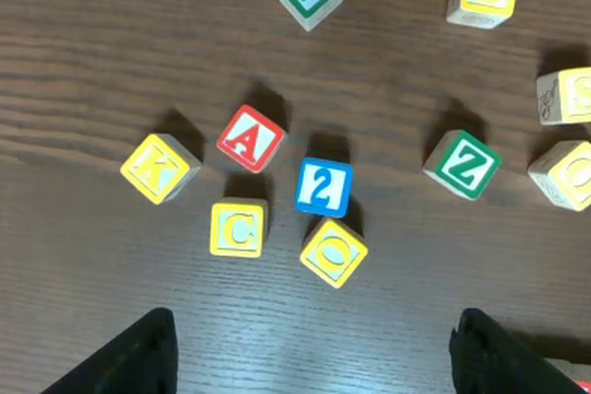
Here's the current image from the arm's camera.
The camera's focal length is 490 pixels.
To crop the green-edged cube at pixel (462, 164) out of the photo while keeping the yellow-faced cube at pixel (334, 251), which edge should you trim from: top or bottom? top
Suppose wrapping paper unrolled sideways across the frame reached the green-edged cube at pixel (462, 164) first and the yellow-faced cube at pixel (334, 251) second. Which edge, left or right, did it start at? right
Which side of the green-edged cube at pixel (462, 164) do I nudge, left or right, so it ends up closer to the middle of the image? right
